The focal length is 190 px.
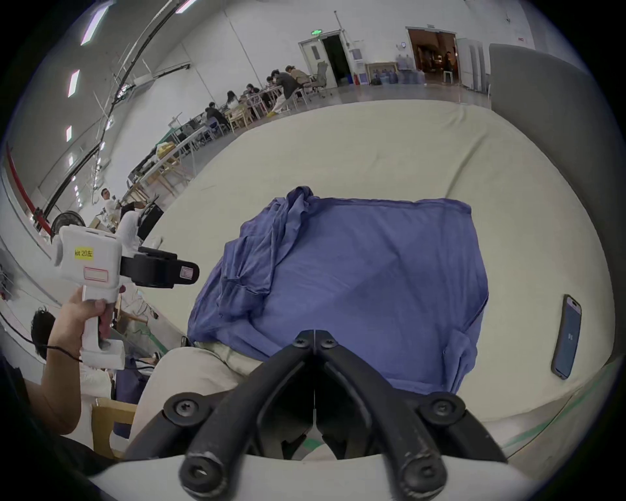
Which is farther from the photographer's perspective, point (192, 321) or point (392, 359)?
point (192, 321)

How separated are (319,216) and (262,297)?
0.208 metres

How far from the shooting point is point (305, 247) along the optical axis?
36.1 centimetres

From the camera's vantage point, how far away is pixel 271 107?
4.288 metres

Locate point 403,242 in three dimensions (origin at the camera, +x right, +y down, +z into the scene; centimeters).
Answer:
(15.5, -1.4, 29.5)

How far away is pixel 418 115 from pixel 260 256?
0.922m

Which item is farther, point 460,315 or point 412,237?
point 412,237

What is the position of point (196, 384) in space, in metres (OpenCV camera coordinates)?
(-0.180, 0.207, 0.199)

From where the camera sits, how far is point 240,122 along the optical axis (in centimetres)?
444.4

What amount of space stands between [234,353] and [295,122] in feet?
4.074

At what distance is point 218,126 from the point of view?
14.654 feet

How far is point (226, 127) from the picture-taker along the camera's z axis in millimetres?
4780

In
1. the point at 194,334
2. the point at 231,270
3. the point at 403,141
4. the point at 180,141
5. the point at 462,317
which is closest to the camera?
the point at 462,317

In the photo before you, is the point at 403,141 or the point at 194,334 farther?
the point at 403,141

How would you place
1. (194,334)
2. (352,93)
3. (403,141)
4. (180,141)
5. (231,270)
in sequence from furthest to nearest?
(180,141) > (352,93) > (403,141) > (231,270) > (194,334)

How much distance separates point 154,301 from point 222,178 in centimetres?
61.0

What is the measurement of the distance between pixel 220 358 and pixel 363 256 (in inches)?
12.62

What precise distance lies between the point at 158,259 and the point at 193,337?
7.69 inches

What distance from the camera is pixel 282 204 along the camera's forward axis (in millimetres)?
429

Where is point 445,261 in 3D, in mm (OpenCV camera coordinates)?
(210, 17, 246)

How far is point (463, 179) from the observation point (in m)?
0.336

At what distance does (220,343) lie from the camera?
28.9 centimetres

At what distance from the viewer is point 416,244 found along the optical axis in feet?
0.930
